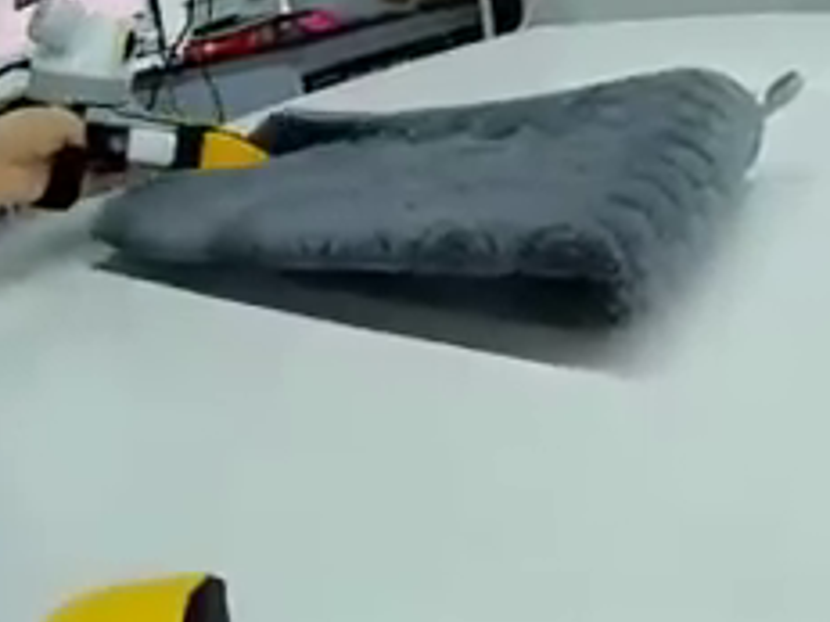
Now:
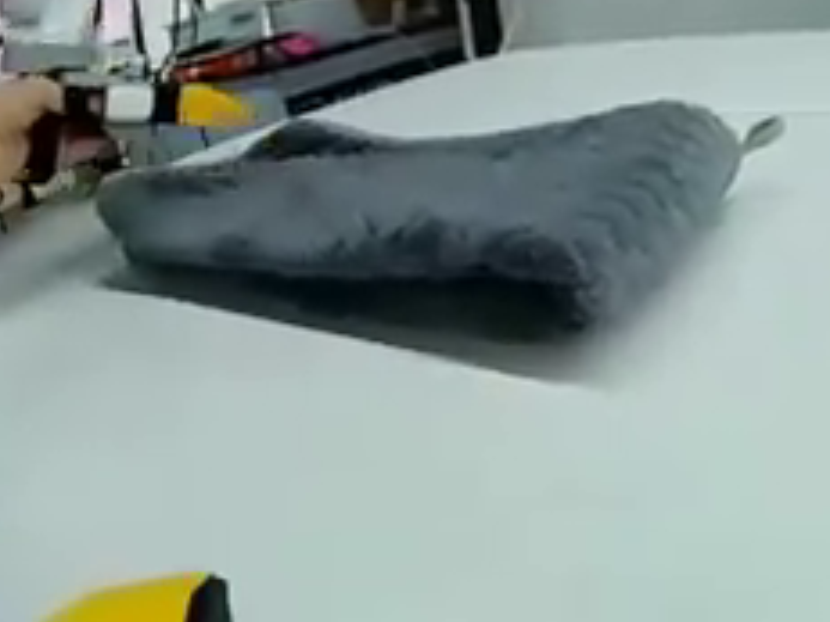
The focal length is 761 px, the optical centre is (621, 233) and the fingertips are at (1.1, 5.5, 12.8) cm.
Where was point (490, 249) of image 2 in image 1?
[512, 231]
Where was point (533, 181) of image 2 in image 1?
[555, 161]
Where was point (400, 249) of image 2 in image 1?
[418, 231]
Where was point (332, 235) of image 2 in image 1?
[349, 220]
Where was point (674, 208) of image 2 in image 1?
[708, 189]
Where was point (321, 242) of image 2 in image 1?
[338, 227]
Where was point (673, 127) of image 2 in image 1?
[696, 99]
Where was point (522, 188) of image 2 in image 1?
[544, 169]
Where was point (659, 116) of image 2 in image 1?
[681, 89]
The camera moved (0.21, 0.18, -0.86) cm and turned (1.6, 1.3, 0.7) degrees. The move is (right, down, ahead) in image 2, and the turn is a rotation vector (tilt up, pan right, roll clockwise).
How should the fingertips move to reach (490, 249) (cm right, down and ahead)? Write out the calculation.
Same point in image 1: (512, 231)
Lens distortion: small
With the camera's turn undone = (512, 231) rotated by (-1.6, -1.3, -0.7) degrees = (494, 254)
Parallax in y = 254 − 249 = 5 px, too small to triangulate
Estimated depth ≈ 25.4 cm
Right of the camera = (x − centre x) × depth ÷ focal length = (490 − 621) × 25.4 ÷ 761 = -4.4 cm
Down from the camera = (y − centre y) × depth ÷ focal length = (249 − 233) × 25.4 ÷ 761 = 0.5 cm
Offset = (right, down, depth) − fingertips = (-4.4, 0.5, 25.4) − (1.1, 5.5, 12.8) = (-5.5, -5.0, 12.6) cm
Between the fingers? no
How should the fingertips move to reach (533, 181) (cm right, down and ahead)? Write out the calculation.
Same point in image 1: (555, 161)
Lens distortion: small
With the camera's turn undone = (555, 161) rotated by (-1.6, -1.3, -0.7) degrees = (537, 183)
Parallax in x = 537 − 533 = 4 px, too small to triangulate
Estimated depth ≈ 31.0 cm
Right of the camera = (x − centre x) × depth ÷ focal length = (533 − 621) × 31.0 ÷ 761 = -3.6 cm
Down from the camera = (y − centre y) × depth ÷ focal length = (181 − 233) × 31.0 ÷ 761 = -2.1 cm
Offset = (right, down, depth) − fingertips = (-3.6, -2.1, 31.0) − (1.1, 5.5, 12.8) = (-4.7, -7.6, 18.2) cm
Between the fingers? no
